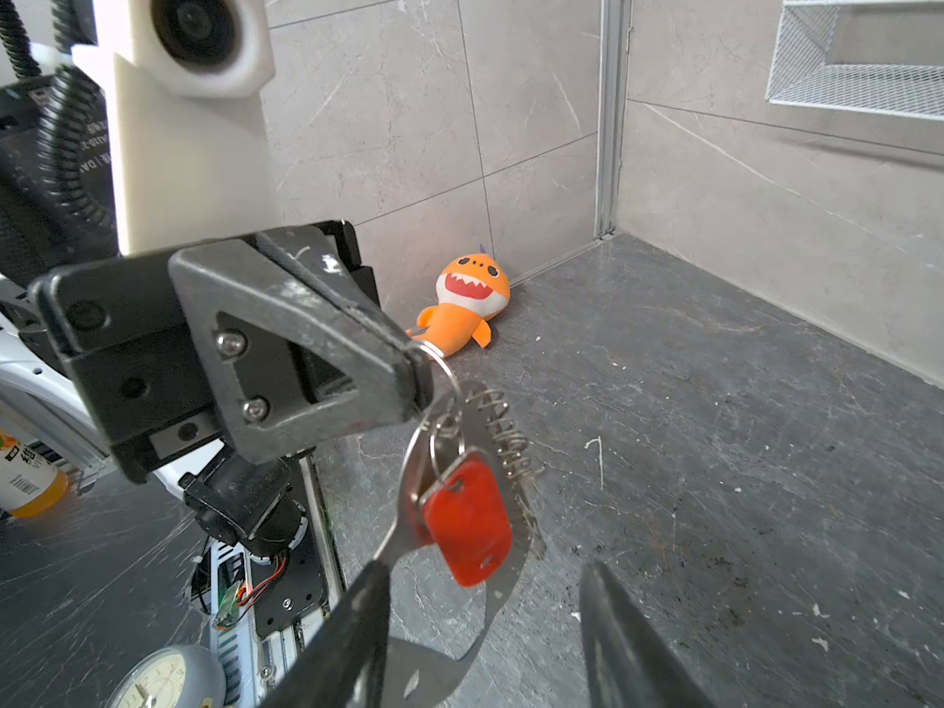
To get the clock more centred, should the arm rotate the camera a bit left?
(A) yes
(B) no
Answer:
A
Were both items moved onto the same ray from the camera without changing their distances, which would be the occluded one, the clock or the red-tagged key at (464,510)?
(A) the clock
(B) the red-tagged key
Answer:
A
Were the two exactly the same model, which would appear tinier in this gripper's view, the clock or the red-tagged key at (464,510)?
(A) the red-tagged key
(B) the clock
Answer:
B
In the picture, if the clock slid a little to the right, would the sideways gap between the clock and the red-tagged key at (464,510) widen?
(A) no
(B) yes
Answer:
A
